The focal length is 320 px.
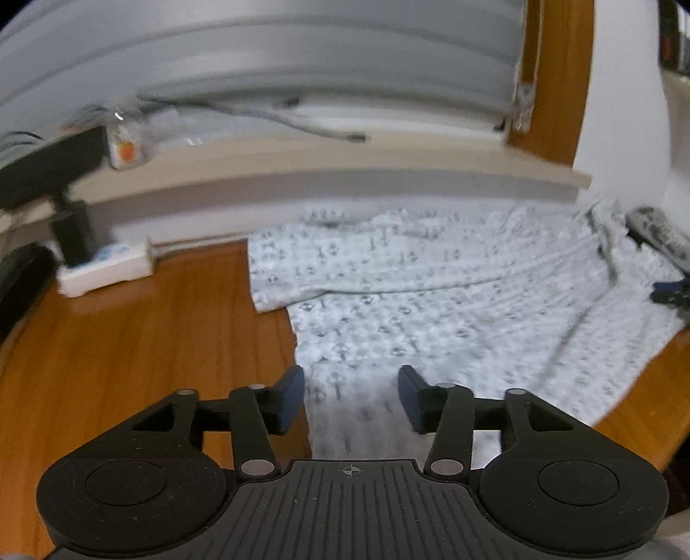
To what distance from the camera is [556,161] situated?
44.0 cm

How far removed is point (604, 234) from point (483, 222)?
0.270 meters

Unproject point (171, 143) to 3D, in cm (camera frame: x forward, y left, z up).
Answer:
(32.4, 22.5, 18.7)

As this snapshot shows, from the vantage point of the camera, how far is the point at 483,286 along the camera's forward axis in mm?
316

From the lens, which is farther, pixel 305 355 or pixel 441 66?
pixel 441 66

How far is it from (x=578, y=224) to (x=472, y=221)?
9.94 inches

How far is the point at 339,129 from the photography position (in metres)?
0.401

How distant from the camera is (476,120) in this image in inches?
18.56

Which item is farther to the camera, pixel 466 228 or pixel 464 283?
pixel 466 228

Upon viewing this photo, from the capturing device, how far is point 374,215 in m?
0.425

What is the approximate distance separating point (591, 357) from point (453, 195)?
30.0 cm

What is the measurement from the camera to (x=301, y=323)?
0.851ft

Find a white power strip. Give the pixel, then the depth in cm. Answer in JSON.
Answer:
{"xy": [106, 269], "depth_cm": 27.3}

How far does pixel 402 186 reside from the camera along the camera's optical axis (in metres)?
0.417

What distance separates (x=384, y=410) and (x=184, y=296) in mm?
214

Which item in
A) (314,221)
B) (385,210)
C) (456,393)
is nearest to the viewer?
(456,393)

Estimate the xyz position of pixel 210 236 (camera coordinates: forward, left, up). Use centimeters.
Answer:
(37.3, 17.8, 7.1)

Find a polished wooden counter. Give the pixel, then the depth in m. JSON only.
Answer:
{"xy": [130, 345], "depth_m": 0.227}

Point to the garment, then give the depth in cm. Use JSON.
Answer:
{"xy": [431, 319], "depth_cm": 27.2}

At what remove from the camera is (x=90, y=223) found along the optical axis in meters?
0.276
